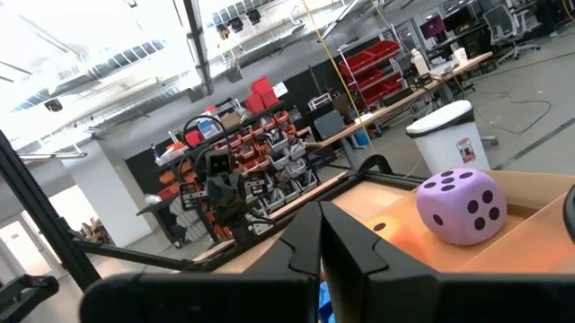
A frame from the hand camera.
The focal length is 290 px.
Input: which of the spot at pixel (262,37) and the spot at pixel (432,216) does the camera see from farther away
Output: the spot at pixel (262,37)
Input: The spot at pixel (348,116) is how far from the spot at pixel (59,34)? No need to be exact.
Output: around 3.2 m
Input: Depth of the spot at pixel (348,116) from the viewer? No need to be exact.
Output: around 2.6 m
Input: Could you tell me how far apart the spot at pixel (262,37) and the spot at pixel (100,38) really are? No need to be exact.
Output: around 2.2 m
